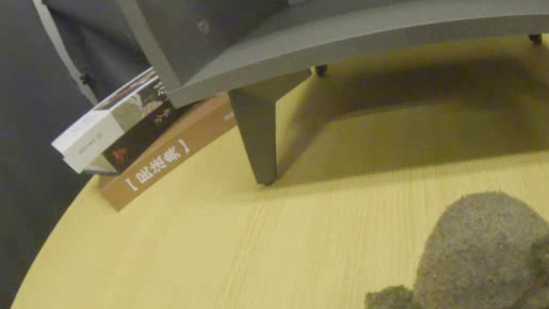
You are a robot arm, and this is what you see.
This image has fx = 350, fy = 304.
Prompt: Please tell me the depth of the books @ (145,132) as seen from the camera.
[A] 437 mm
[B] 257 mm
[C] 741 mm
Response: A

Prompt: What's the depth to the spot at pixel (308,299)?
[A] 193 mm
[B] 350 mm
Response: A

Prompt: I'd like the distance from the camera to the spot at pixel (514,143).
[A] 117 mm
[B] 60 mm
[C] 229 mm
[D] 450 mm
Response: C

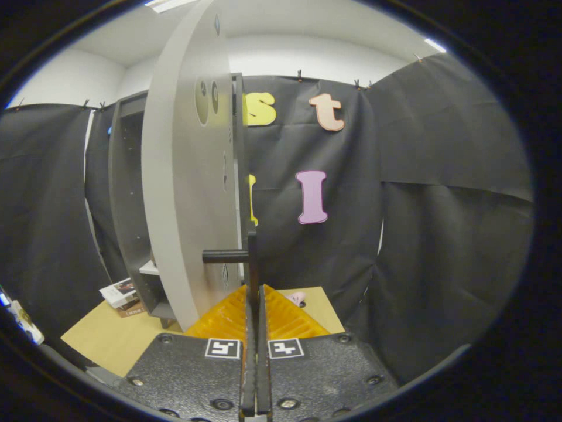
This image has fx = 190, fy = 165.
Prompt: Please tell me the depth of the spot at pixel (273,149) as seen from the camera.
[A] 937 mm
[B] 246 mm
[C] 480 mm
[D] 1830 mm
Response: A

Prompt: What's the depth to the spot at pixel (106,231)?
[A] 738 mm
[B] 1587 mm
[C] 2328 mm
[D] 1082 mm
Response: A

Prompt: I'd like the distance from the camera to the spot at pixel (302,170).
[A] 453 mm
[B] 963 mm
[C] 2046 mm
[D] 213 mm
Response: B

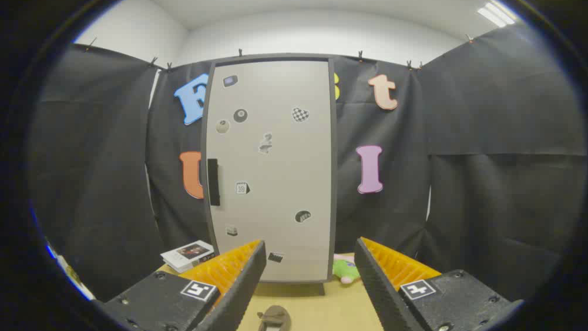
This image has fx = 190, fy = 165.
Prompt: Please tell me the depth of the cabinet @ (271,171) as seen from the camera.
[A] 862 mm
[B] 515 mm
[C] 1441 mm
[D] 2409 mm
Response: B

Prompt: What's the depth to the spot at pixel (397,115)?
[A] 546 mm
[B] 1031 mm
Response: B

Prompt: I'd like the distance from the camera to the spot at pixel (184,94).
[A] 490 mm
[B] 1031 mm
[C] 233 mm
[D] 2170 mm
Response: B

